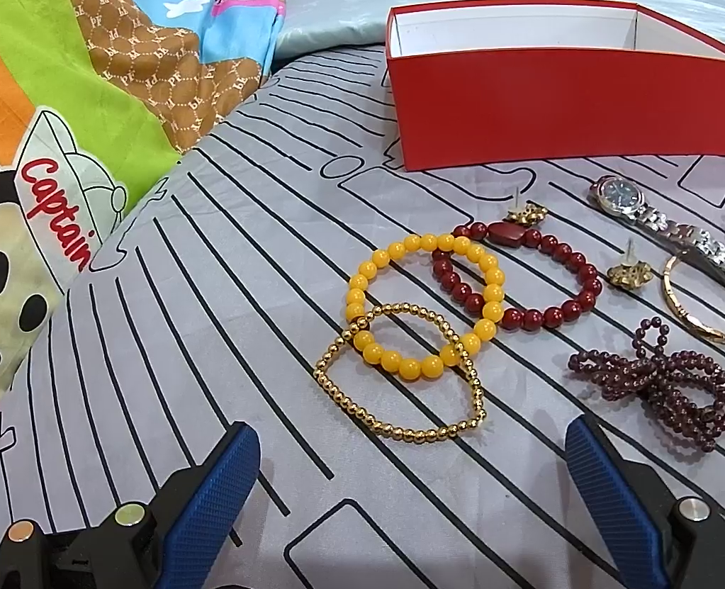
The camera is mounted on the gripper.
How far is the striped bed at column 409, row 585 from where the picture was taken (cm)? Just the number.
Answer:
10.0
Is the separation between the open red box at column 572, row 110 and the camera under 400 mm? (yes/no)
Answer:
Yes.
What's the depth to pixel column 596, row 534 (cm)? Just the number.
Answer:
9.5
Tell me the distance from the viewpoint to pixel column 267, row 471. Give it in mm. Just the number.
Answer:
133
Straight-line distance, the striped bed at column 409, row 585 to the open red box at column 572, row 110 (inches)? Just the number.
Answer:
8.7
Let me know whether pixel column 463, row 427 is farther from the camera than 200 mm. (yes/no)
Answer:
No.
